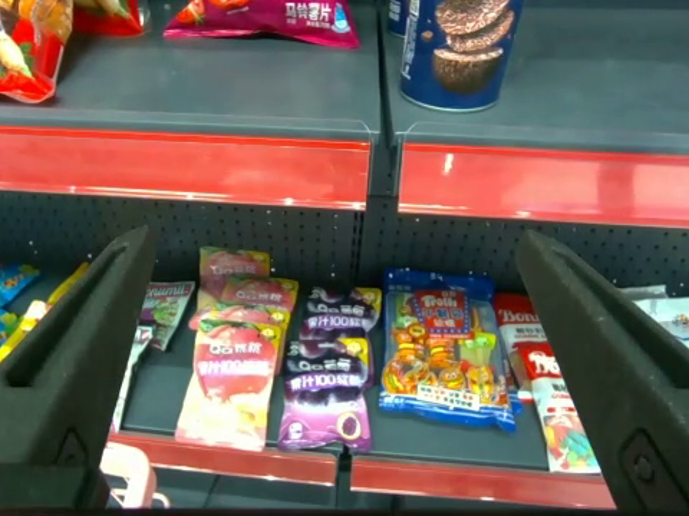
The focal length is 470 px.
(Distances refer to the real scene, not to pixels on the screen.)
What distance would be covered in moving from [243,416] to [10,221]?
49.4cm

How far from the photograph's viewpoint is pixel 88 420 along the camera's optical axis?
0.268ft

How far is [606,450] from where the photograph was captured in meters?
0.097

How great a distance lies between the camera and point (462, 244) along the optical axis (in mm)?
710

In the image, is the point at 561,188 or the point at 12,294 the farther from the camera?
the point at 12,294

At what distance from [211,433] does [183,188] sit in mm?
384

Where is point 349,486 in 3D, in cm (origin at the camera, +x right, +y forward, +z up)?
(0.6, 56.3, -27.8)

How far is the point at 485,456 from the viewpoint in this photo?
22.27 inches

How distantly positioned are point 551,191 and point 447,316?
0.418 m

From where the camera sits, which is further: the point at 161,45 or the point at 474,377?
the point at 474,377

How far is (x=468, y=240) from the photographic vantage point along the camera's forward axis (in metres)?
0.706

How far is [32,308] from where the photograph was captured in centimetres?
65.9

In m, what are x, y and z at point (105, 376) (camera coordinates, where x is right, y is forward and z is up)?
(-0.048, 0.089, -0.024)

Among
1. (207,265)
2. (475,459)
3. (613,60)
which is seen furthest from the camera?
(207,265)

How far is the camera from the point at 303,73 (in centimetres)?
34.5

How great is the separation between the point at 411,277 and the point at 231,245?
0.924 ft

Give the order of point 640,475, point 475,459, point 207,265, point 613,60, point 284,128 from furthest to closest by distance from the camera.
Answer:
point 207,265
point 475,459
point 613,60
point 284,128
point 640,475

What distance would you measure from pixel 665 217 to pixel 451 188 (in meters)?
0.120

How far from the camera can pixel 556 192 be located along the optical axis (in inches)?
10.77

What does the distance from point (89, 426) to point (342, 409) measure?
52.3 cm

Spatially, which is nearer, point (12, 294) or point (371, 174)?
point (371, 174)

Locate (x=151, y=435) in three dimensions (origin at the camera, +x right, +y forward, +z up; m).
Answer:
(-0.239, 0.557, -0.220)

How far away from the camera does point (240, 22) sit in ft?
1.296
